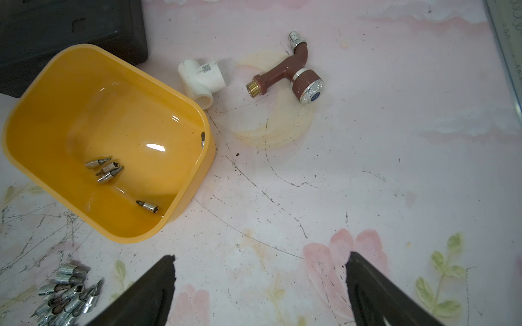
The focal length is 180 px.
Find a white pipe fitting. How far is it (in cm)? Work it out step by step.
Pixel: (202, 78)
Edge pixels: (184, 89), (221, 74)
Span in pixels = sqrt((221 - 184)^2 + (89 - 74)^2) = 40 px
Real span ≈ 5.5 cm
Distance = focal length * real span / span in pixels = 180 * 5.5 / 40 = 24.8 cm
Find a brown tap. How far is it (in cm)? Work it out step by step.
Pixel: (307, 87)
Edge pixels: (276, 66), (315, 99)
Span in pixels = sqrt((315 - 276)^2 + (99 - 66)^2) = 51 px
Real span ≈ 7.2 cm
Distance = focal length * real span / span in pixels = 180 * 7.2 / 51 = 25.4 cm
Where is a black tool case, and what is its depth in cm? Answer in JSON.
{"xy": [42, 26], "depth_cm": 24.9}
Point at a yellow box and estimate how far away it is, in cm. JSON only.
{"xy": [93, 109], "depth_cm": 28.8}
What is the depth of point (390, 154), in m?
0.252
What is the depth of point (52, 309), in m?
0.235
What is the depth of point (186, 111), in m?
0.259
